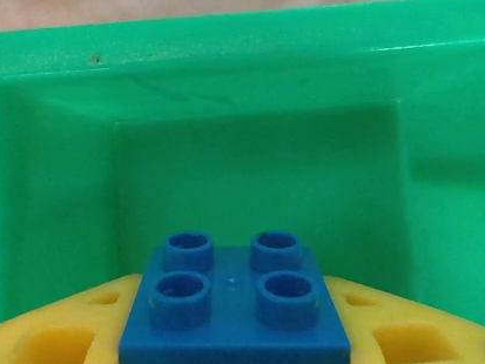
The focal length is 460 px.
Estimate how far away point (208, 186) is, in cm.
16.0
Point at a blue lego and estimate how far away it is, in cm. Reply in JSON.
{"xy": [234, 322], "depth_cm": 6.9}
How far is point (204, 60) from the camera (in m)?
0.086
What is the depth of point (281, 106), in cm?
14.7
